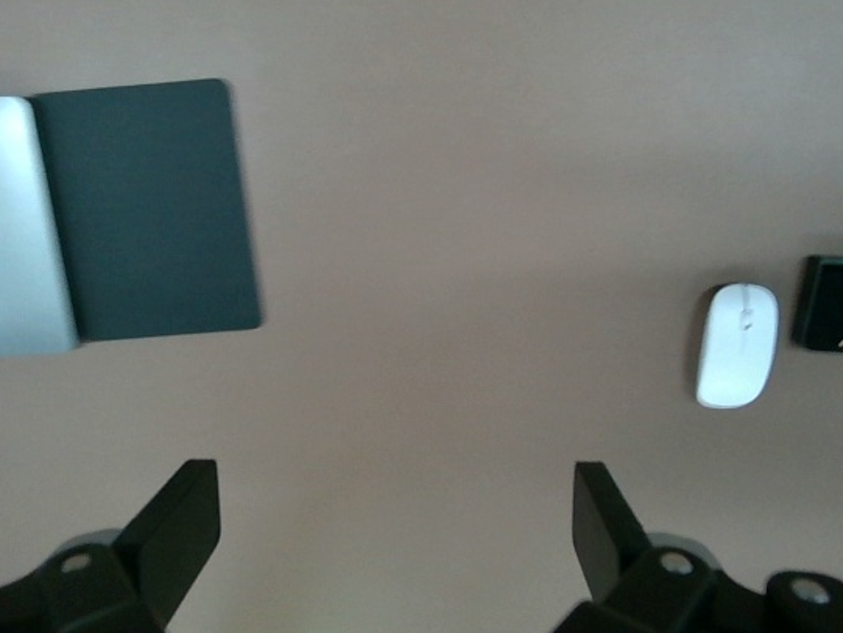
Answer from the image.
[request] How far must I translate sideways so my jaws align with the white mouse located at x=742, y=321? Reply in plain English.
[reply] Should be 27.1 centimetres to the right.
[request] How much approach distance remains between the fingertips and the white mouse located at x=742, y=321? Reply in plain English.
[reply] I'd say 34.4 centimetres.
